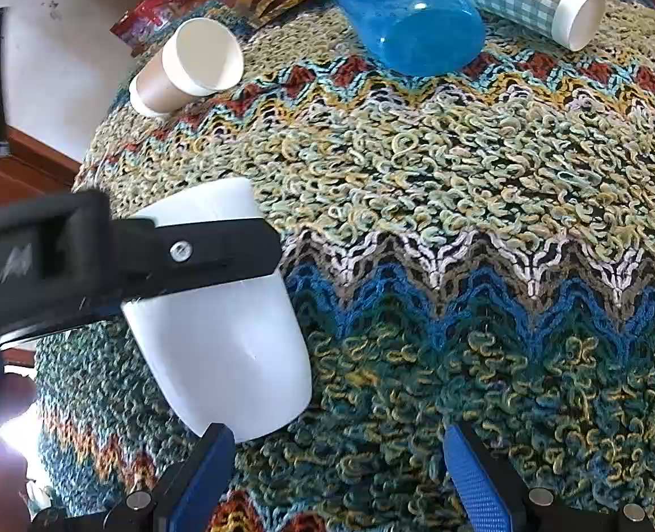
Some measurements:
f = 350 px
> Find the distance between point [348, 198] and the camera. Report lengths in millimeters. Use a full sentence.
Along the camera's viewing axis, point [348, 198] is 174 millimeters out.
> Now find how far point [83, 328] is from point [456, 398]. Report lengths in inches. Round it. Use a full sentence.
The real-world distance between point [456, 398] and point [83, 328] is approximately 11 inches.
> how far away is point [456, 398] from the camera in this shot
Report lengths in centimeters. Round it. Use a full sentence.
The range from the camera to point [456, 398] is 12 centimeters.
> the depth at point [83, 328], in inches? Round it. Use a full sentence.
The distance between the lens and point [83, 328] is 10 inches.
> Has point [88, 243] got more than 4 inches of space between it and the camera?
no
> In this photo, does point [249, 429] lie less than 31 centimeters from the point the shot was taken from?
yes
